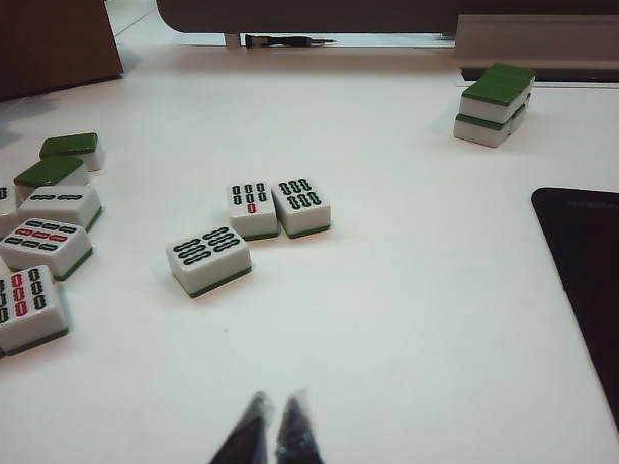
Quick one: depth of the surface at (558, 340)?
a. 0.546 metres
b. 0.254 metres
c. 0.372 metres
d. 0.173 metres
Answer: b. 0.254 metres
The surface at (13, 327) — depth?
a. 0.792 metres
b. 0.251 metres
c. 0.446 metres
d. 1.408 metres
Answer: b. 0.251 metres
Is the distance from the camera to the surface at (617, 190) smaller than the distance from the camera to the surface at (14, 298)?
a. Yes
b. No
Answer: b. No
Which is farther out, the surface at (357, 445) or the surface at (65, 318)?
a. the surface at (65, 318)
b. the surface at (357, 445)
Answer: a. the surface at (65, 318)
